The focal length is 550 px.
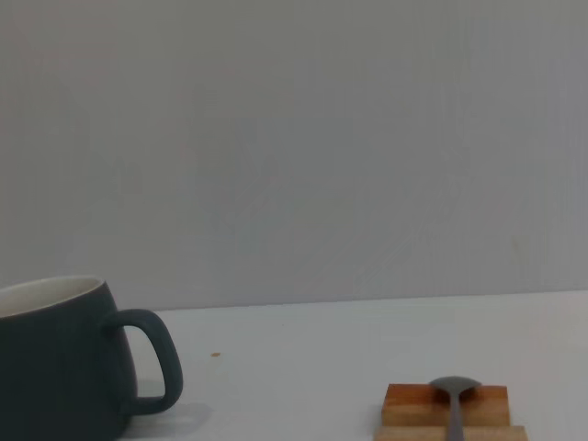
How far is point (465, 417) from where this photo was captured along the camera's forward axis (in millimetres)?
275

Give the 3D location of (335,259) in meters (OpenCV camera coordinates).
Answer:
(0.033, 0.035, 0.511)

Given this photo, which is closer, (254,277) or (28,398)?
(28,398)

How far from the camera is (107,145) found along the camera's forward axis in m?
0.523

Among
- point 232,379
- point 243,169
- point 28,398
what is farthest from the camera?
point 243,169

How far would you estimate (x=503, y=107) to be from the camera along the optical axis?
1.491ft

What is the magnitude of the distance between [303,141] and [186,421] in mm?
253

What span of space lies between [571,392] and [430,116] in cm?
24.1

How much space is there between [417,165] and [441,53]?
0.302 feet

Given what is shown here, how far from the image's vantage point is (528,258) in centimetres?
48.0

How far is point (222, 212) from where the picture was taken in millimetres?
520

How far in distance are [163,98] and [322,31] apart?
152 mm

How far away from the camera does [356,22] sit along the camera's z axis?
0.453 metres

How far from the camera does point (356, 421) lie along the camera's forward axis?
0.310 meters

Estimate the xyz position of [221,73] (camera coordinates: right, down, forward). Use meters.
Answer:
(-0.068, -0.128, 0.482)

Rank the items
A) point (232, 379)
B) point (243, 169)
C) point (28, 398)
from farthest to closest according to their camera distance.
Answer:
1. point (243, 169)
2. point (232, 379)
3. point (28, 398)

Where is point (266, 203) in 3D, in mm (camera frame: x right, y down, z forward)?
(-31, -17, 509)

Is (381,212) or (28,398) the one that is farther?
(381,212)

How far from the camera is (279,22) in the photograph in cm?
46.2

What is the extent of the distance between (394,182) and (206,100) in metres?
0.180

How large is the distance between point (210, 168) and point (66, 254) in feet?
0.629

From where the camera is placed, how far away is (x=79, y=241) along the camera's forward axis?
0.569 m
